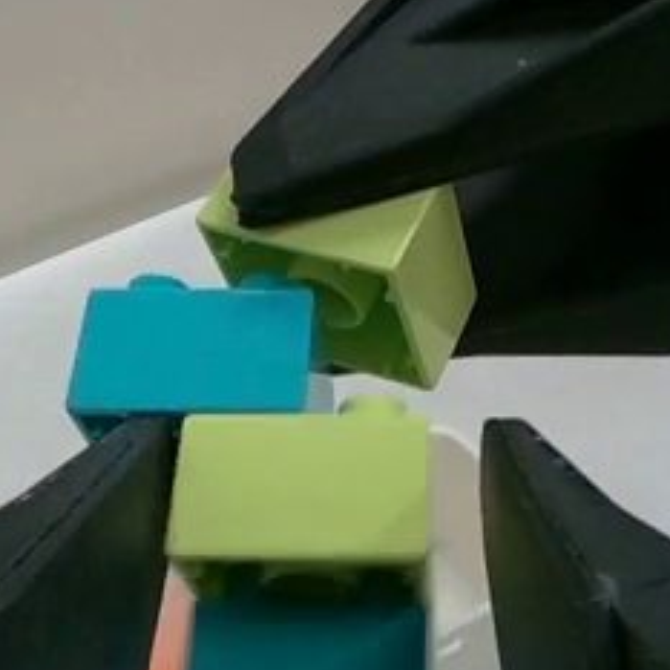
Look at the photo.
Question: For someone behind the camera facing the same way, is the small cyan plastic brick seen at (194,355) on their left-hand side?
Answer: yes

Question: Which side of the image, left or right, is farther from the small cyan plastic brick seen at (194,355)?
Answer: right

